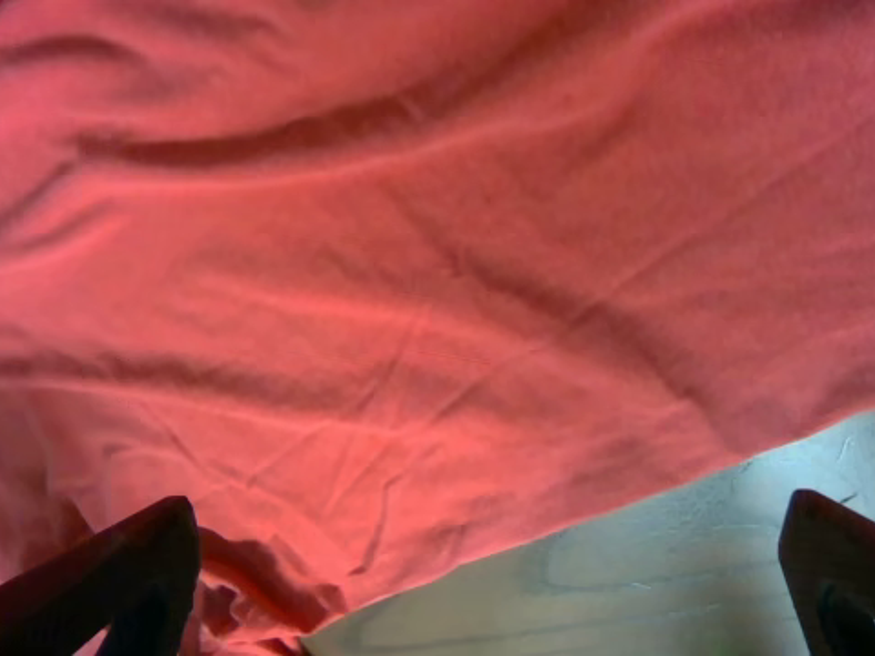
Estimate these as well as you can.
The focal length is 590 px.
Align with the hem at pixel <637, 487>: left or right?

right

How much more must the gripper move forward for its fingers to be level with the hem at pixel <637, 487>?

4.7 inches

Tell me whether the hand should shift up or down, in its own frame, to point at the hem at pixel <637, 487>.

down

